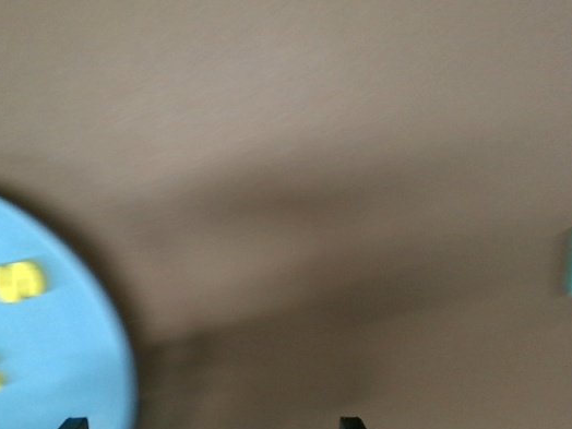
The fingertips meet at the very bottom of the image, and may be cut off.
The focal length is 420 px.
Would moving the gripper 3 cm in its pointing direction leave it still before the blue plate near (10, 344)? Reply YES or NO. YES
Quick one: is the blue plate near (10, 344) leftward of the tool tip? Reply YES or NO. YES
